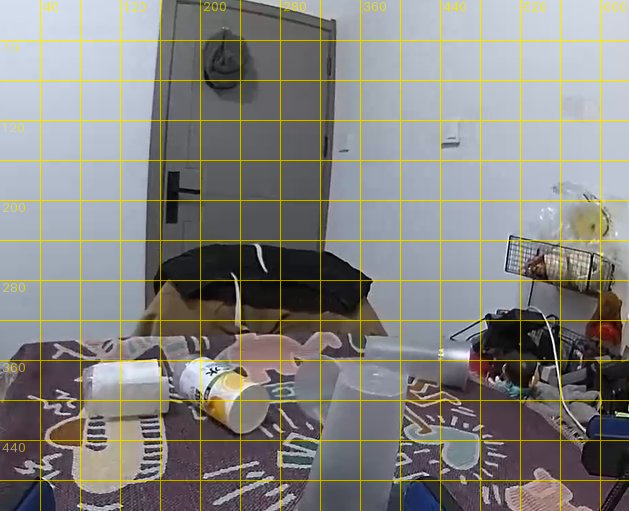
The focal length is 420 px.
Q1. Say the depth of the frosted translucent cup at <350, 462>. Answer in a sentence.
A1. The frosted translucent cup at <350, 462> appears at a camera distance of 0.28 metres.

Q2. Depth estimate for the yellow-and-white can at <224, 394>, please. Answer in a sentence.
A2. From where the picture was taken, the yellow-and-white can at <224, 394> is about 0.45 metres away.

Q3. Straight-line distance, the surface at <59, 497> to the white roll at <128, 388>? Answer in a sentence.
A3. The segment joining the surface at <59, 497> and the white roll at <128, 388> has a length of 0.17 metres.

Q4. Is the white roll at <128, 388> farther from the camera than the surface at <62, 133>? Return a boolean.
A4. false

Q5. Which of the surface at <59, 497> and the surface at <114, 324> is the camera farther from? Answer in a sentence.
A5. Between the surface at <114, 324> and the surface at <59, 497>, the one that lies farther from the camera is the surface at <114, 324>.

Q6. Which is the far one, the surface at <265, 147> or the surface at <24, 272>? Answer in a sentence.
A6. Out of the surface at <265, 147> and the surface at <24, 272>, the one further from the camera is the surface at <265, 147>.

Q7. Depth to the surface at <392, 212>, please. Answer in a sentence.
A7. The image puts the surface at <392, 212> at a depth of 1.70 metres.

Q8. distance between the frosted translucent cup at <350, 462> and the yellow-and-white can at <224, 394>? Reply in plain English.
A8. Straight-line distance, the frosted translucent cup at <350, 462> to the yellow-and-white can at <224, 394>: 0.21 metres.

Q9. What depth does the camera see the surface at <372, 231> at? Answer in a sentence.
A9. The surface at <372, 231> lies at roughly 1.83 metres from the camera.

